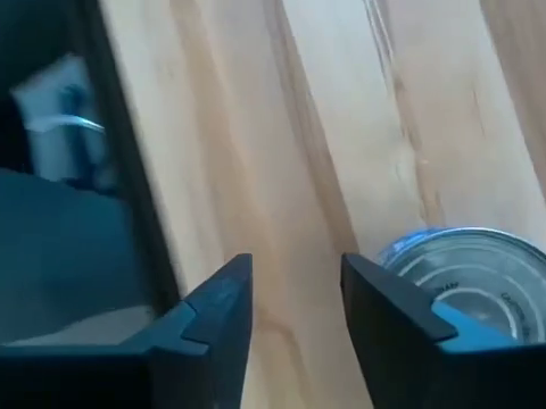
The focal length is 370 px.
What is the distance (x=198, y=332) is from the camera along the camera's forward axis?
6.2cm

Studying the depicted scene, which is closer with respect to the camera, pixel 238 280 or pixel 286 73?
pixel 238 280

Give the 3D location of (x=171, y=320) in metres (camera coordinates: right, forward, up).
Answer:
(-0.018, 0.066, -0.021)

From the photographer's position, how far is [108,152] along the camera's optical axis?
204 mm

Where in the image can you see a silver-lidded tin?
[481, 283]

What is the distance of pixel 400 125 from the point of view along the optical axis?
0.591 ft

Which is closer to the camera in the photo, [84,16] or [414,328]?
[414,328]

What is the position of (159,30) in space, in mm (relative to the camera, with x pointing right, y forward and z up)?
(-61, 197, 93)

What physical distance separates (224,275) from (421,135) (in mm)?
133

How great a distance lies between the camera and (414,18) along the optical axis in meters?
0.18

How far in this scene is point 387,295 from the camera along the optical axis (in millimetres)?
77

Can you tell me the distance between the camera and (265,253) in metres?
0.19

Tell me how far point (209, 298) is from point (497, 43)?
18.0 centimetres

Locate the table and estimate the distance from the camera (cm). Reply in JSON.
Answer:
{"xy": [296, 301], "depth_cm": 19.0}

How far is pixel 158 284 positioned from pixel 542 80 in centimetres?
21.3

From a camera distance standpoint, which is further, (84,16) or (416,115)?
(84,16)

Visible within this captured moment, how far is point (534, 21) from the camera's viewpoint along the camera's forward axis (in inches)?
6.72

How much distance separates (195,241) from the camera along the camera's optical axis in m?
0.20
